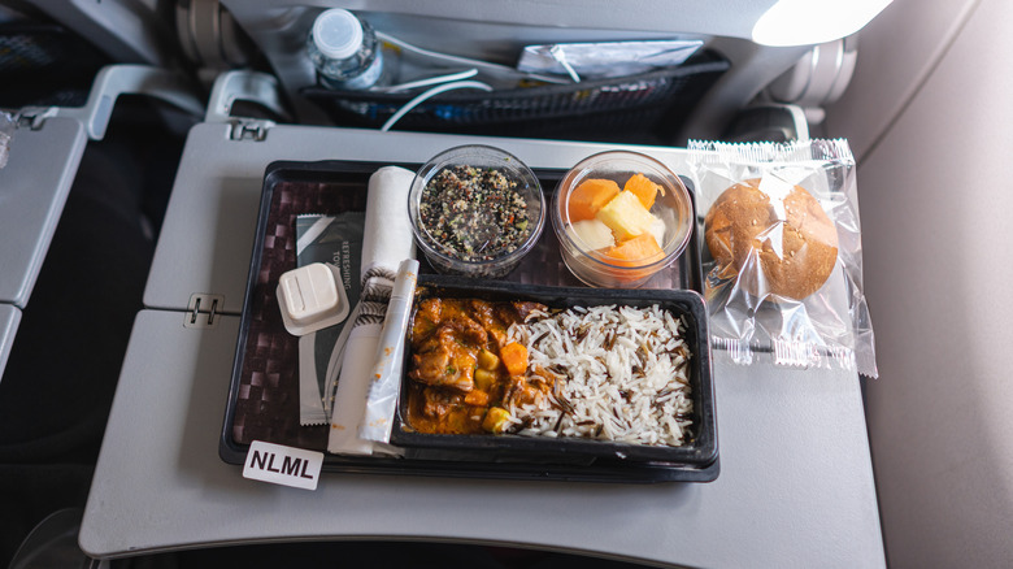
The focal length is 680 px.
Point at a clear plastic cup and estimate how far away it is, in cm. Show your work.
Pixel: (661, 209)
Edge pixels: (570, 270), (672, 172)
Span in the image = sqrt((672 - 570)**2 + (270 - 172)**2) = 141 px
Actual span ~ 8.9 cm
Distance from the camera = focal length * actual span / span in the image = 680 * 8.9 / 141 = 42.9 cm
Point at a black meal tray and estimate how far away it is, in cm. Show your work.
Pixel: (281, 348)
Edge pixels: (246, 298), (717, 457)
Span in the image = sqrt((717 - 246)**2 + (457 - 298)**2) = 497 px
Actual span ~ 31.1 cm
Distance from the camera = focal length * actual span / span in the image = 680 * 31.1 / 497 = 42.6 cm
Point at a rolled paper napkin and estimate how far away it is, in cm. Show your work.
Pixel: (372, 304)
Edge pixels: (338, 452), (398, 169)
Span in the image = sqrt((398 - 338)**2 + (452 - 169)**2) = 289 px
Actual span ~ 17.5 cm
Distance from the camera = focal length * actual span / span in the image = 680 * 17.5 / 289 = 41.2 cm
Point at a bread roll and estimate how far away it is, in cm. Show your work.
Pixel: (772, 238)
Edge pixels: (711, 207), (833, 269)
Span in the image = sqrt((833 - 711)**2 + (269 - 207)**2) = 137 px
Actual span ~ 8.6 cm
Distance from the camera = focal length * actual span / span in the image = 680 * 8.6 / 137 = 42.7 cm
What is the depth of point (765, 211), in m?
0.427
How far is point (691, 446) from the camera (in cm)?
36.5
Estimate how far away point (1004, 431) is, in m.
0.433
